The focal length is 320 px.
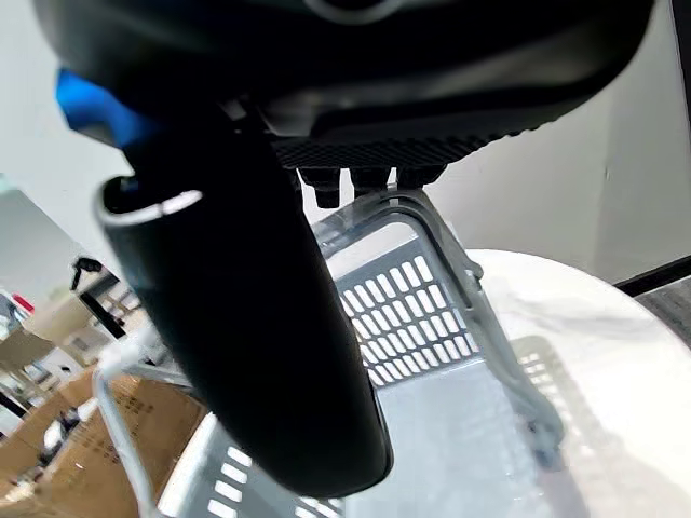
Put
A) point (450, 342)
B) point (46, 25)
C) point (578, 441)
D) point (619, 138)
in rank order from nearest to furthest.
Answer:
1. point (46, 25)
2. point (578, 441)
3. point (450, 342)
4. point (619, 138)

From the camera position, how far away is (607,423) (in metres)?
0.282

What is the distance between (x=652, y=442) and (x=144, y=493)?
385mm

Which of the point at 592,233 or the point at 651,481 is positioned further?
the point at 592,233

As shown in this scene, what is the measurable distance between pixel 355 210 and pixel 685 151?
0.773 m

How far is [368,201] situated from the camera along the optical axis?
0.466 ft

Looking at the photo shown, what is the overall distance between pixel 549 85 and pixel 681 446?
331 millimetres

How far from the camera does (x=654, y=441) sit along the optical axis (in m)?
0.252

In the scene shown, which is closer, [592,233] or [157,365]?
[157,365]

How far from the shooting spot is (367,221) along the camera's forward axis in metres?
0.150

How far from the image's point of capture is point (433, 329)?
37.9cm

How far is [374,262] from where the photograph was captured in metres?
0.315

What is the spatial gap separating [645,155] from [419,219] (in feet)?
2.252

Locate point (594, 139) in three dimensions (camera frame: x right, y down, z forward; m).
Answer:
(0.448, -0.233, 0.582)

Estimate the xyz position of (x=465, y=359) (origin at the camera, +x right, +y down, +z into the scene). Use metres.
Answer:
(0.152, 0.113, 0.408)

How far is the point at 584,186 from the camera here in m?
0.627

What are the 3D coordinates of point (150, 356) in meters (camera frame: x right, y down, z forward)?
(-0.122, 0.055, 0.206)

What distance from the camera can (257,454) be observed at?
6.1 cm

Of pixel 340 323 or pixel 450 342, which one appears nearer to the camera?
pixel 340 323

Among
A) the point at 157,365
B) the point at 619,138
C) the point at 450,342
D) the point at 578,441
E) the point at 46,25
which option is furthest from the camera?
the point at 619,138

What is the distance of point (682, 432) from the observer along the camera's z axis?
0.245 m

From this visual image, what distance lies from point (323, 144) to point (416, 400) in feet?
1.345

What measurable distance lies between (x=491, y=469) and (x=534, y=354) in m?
0.134
